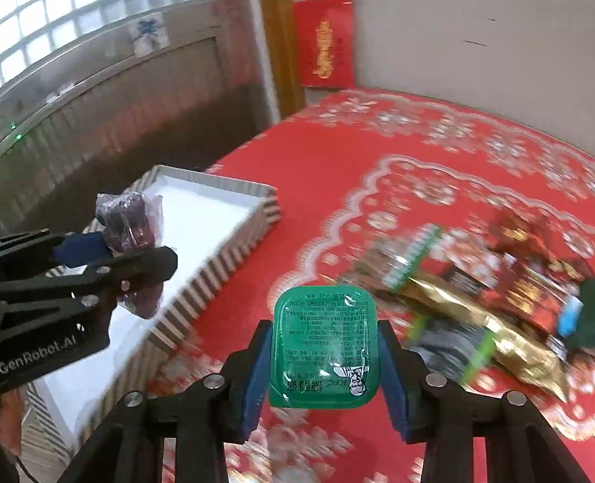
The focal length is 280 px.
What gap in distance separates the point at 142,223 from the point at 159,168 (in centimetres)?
29.1

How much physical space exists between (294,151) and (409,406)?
385mm

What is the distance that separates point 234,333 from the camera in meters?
0.212

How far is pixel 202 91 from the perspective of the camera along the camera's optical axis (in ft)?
1.814

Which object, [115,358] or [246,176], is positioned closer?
[115,358]

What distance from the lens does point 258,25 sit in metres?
0.554

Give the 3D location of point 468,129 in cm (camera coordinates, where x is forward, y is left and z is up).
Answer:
(40.8, -30.0, 20.6)

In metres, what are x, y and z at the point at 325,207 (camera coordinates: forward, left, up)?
(0.302, -0.030, 0.037)

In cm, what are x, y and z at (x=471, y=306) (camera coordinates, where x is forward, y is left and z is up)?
(16.4, -11.9, -4.4)

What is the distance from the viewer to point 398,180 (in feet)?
1.050

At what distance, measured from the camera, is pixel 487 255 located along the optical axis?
0.224 metres

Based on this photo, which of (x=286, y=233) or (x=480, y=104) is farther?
(x=480, y=104)

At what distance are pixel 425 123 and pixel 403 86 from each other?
20.9cm

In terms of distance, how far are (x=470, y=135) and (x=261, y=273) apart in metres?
0.415

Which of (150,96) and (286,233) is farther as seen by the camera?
(150,96)

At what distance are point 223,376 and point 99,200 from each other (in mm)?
133

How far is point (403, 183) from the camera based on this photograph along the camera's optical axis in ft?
1.030

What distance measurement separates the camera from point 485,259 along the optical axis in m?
0.221

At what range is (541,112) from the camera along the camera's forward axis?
0.382 metres

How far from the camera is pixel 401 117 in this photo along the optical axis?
45.8cm

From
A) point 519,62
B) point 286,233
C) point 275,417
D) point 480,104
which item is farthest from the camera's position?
point 480,104

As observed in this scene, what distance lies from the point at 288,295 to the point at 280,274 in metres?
0.125

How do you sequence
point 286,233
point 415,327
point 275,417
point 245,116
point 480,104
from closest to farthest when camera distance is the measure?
point 275,417, point 415,327, point 286,233, point 480,104, point 245,116
